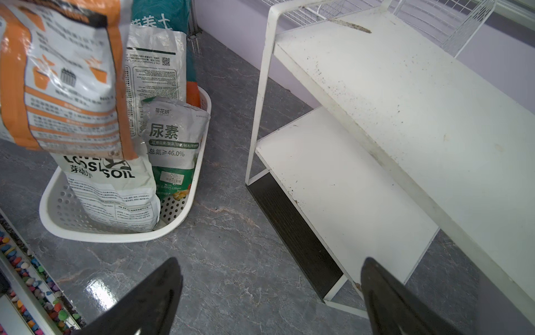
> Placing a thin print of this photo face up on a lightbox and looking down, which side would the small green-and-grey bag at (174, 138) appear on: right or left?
left
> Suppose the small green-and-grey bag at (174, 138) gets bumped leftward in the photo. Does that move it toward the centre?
no
